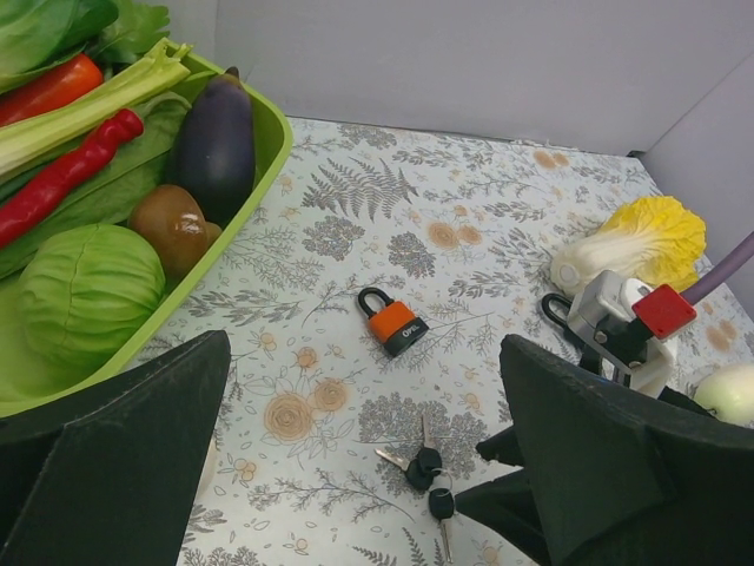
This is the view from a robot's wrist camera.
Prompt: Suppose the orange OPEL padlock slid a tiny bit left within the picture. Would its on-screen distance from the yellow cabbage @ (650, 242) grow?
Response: yes

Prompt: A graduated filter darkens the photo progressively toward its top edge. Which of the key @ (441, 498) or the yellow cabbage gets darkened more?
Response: the yellow cabbage

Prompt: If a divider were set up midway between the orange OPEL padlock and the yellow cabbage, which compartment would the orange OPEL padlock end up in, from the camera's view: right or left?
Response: left

